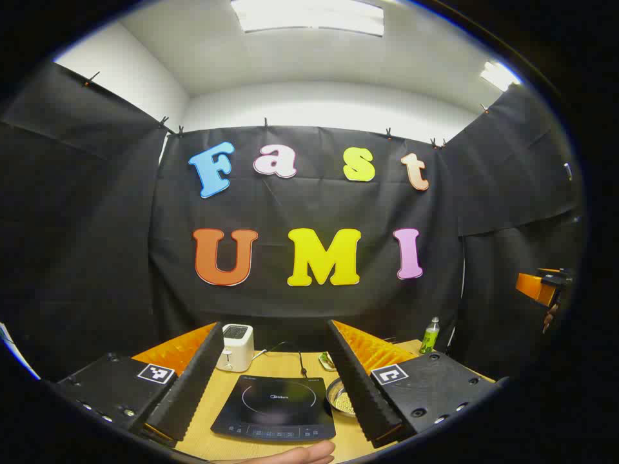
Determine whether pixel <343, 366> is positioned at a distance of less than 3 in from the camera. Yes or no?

no

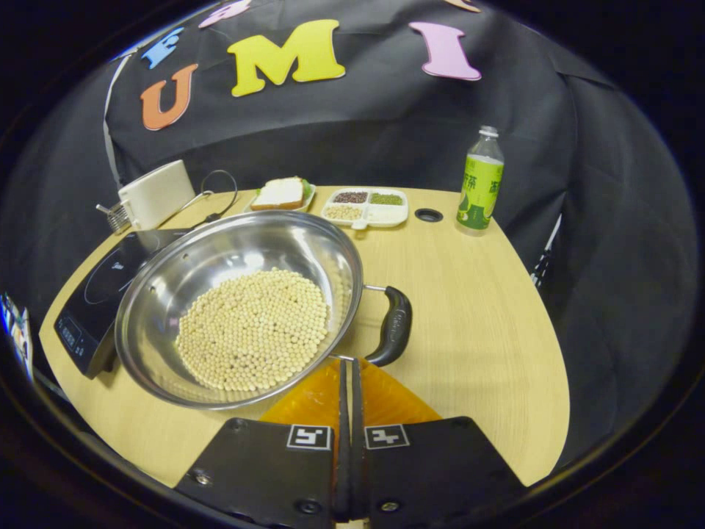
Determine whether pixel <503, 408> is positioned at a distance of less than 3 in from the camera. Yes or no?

no

